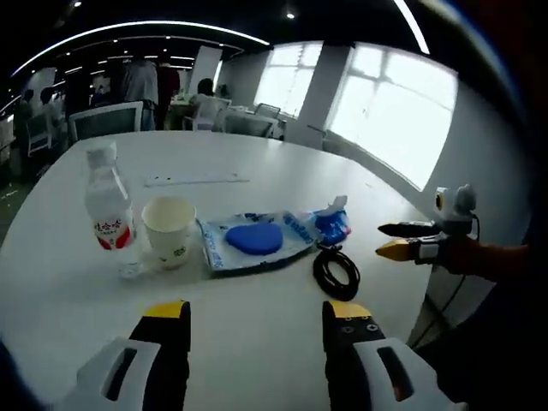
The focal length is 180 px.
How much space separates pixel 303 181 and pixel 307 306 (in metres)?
0.475

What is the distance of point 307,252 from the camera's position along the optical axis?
1.157ft

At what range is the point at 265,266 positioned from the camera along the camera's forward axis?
11.72 inches

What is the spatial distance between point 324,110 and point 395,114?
1298mm

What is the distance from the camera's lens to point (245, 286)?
25.7 centimetres

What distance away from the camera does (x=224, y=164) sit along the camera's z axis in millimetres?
581

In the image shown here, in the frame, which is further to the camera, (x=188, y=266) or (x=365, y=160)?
(x=365, y=160)

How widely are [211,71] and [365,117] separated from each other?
15.201 feet

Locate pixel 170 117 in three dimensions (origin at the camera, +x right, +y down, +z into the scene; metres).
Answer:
(-1.475, -1.578, 2.280)

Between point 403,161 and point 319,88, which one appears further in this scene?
point 319,88

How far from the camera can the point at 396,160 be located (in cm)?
179.8

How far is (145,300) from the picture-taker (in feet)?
0.615

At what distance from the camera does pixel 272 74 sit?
138.96 inches

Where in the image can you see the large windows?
[402,111]

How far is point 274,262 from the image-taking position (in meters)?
0.310

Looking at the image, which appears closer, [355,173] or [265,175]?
[265,175]

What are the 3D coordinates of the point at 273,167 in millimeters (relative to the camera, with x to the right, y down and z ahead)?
(35, -192, 676)

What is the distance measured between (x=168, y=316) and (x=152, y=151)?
2.182 feet
